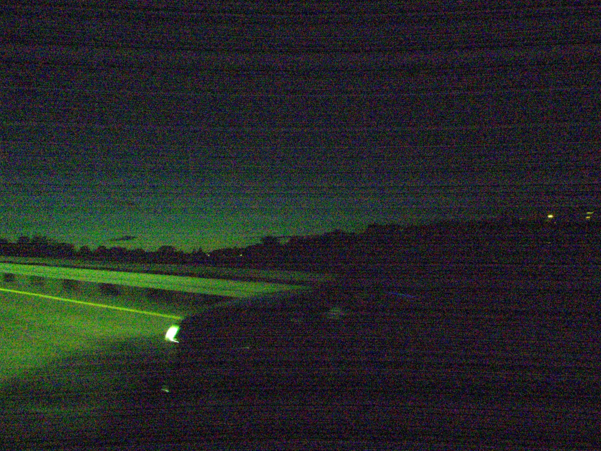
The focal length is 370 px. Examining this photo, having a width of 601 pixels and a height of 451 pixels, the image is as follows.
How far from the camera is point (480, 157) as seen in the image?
16.3 ft

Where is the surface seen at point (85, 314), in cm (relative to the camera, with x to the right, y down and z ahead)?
(-424, 168, 731)

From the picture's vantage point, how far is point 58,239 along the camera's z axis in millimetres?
70772

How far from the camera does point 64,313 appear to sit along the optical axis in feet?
24.1

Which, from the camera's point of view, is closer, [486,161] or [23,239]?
[486,161]

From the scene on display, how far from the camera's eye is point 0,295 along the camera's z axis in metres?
9.53

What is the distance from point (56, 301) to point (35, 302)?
460 millimetres

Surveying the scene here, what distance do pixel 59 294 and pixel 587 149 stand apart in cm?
1109

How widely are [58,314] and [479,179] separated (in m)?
7.89

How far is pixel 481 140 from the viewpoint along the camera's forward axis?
16.8 ft

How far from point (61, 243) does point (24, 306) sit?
74.5 metres

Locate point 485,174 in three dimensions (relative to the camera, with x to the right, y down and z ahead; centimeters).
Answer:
(279, -73, 551)

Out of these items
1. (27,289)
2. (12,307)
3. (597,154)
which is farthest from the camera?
(27,289)

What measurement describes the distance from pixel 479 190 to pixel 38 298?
401 inches

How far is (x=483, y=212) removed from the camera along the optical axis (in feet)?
17.5

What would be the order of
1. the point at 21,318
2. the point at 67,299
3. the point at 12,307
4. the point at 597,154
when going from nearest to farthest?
the point at 597,154 → the point at 21,318 → the point at 12,307 → the point at 67,299

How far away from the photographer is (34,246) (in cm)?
6503

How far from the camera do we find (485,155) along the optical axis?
514cm

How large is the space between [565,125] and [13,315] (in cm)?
896

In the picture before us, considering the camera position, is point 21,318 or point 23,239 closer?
point 21,318

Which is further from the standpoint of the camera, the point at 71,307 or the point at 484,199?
the point at 71,307

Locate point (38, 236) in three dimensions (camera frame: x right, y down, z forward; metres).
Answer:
(-47.88, 1.99, 68.04)

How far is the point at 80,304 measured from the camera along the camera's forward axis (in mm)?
8201
